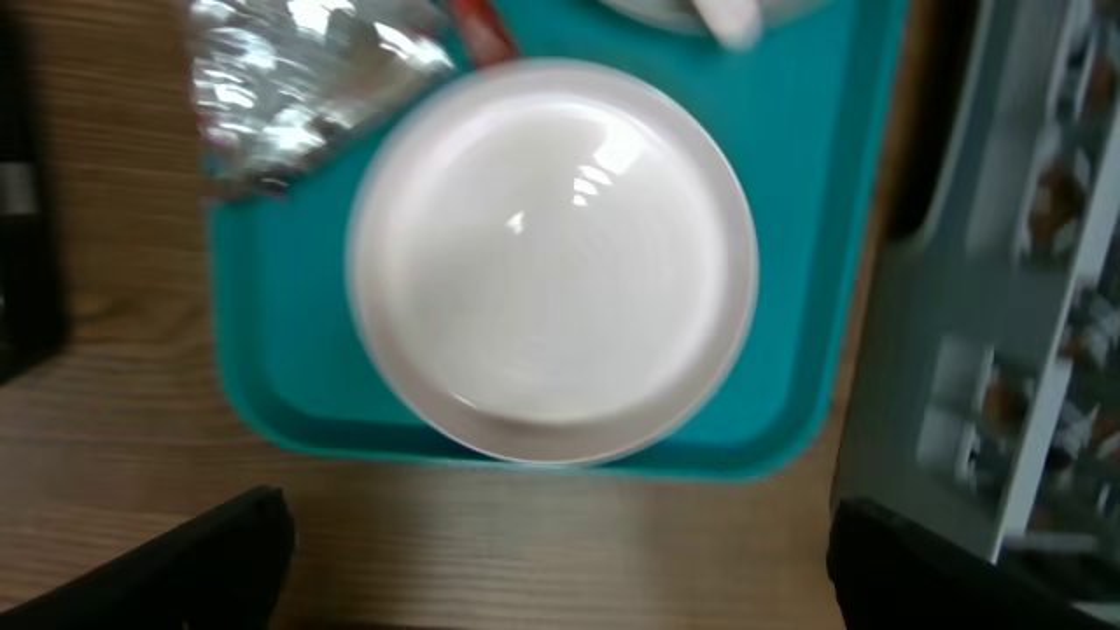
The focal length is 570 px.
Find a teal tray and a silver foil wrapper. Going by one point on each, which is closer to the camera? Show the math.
Teal tray: at (788, 98), depth ≈ 26.7 cm
Silver foil wrapper: at (312, 67), depth ≈ 23.8 cm
Depths: 23.8 < 26.7
Answer: silver foil wrapper
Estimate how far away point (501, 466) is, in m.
0.30
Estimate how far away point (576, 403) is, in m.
0.29
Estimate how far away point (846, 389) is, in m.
0.30
